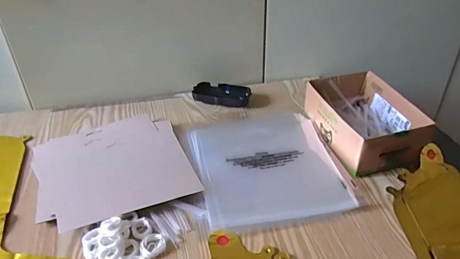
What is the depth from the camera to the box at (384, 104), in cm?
62.4
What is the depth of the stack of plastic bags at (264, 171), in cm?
60.3
